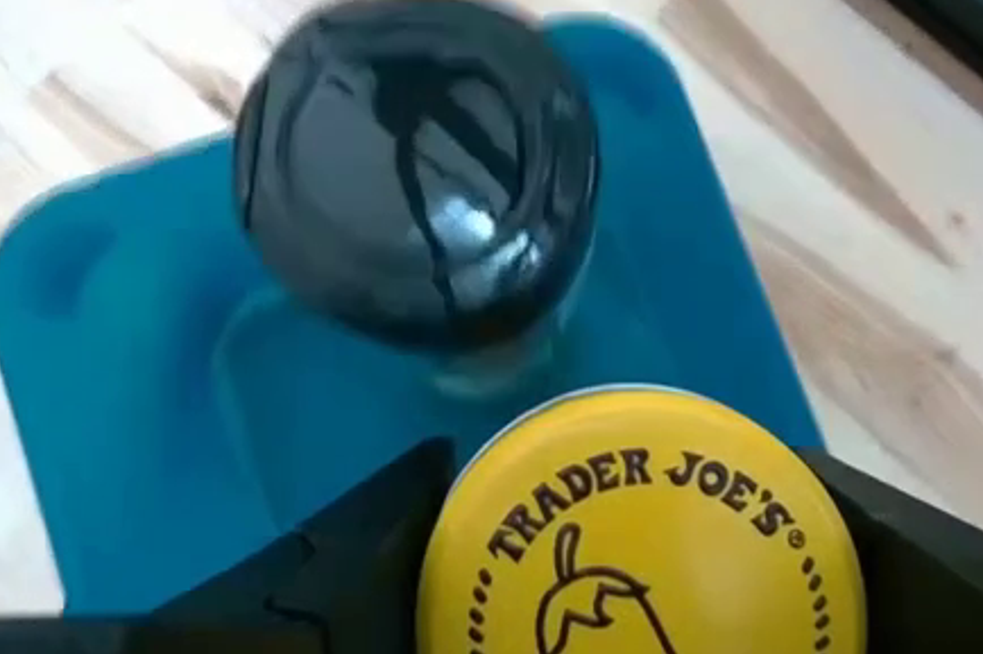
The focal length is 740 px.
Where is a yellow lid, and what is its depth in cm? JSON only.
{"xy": [639, 598], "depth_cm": 7.3}
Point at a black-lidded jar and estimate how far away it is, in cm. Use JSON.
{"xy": [420, 132], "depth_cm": 8.4}
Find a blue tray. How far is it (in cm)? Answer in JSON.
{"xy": [207, 406], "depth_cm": 18.4}
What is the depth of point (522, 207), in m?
0.083
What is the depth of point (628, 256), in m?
0.192
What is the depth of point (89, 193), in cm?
12.9
